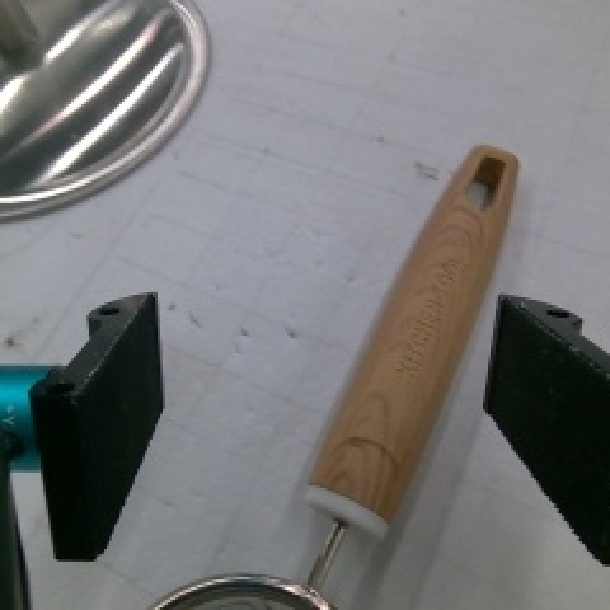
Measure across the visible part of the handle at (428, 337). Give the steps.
True span ≈ 2.3 cm
Opposite edges: (380, 318), (462, 352)
Span in the image = √((462 − 380)² + (352 − 318)²) = 89 px
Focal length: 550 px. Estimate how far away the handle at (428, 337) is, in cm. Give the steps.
Distance = focal length × true span ÷ span in the image = 550 × 2.3 ÷ 89 = 14.2 cm
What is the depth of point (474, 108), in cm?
19.9
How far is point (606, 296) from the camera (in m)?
0.160
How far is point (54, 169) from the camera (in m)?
0.201
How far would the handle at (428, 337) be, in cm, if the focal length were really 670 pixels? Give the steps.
Distance = focal length × true span ÷ span in the image = 670 × 2.3 ÷ 89 = 17.3 cm
